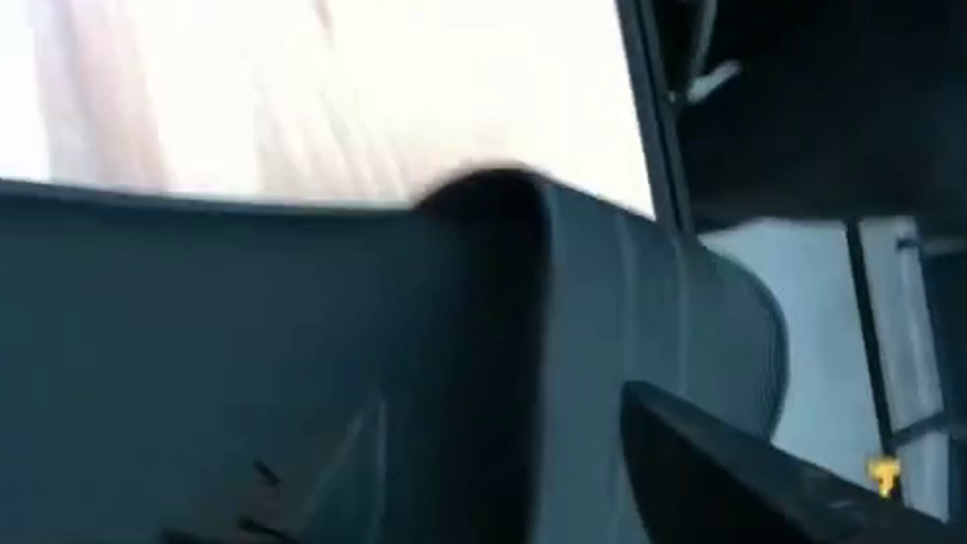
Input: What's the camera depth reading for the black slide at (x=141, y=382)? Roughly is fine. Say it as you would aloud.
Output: fourteen centimetres
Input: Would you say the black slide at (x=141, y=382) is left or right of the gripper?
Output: left
